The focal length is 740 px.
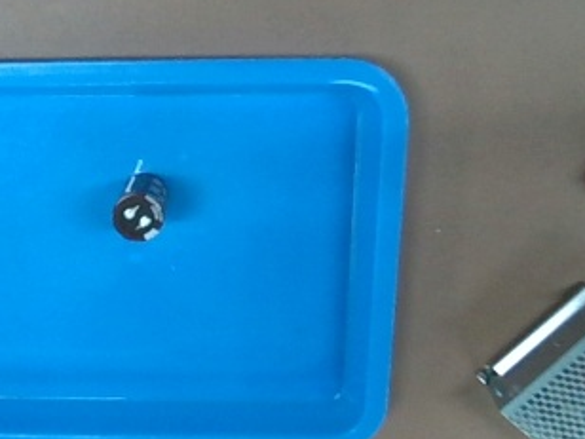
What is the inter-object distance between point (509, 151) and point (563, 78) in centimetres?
5.3

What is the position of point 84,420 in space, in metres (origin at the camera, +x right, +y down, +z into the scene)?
(-0.142, 0.138, 0.492)

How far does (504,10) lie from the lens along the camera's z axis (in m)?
0.453

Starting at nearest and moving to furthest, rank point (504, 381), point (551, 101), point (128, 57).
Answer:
point (128, 57) < point (551, 101) < point (504, 381)

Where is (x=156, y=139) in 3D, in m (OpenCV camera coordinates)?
(-0.086, -0.050, 0.458)

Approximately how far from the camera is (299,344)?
0.509 meters

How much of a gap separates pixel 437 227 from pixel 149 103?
0.664 ft

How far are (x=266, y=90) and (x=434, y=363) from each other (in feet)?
0.732

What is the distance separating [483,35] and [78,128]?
0.836ft

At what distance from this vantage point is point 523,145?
1.573ft

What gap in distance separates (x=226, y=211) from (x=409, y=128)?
0.416ft

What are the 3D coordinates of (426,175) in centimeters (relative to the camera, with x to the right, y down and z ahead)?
(8.4, -2.8, 48.0)

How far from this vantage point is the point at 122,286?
486 millimetres

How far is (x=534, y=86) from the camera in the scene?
1.539ft

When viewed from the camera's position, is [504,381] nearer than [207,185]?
No

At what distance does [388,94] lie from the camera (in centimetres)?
42.7

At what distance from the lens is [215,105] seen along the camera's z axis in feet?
1.495

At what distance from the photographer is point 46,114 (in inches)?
17.61

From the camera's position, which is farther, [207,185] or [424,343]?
[424,343]

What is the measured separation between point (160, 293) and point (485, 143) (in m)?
0.232

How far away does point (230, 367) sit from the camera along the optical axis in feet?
1.673

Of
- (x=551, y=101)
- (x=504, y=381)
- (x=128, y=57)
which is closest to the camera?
(x=128, y=57)
